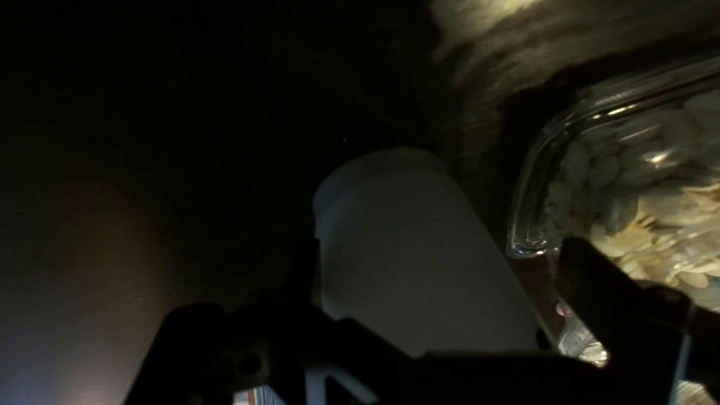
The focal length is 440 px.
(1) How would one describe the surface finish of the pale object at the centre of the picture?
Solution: Plain and smooth
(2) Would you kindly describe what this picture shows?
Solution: A dimly lit view from above shows a plain, pale, rounded object on a dark surface, with a clear plastic container of pale pieces to the right and dark gripper parts along the lower edge.
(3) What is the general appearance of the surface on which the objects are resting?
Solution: A dark, slightly glossy surface
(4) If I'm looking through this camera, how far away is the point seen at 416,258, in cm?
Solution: 13.8 cm.
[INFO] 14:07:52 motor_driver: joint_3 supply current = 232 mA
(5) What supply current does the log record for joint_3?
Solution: 232 mA
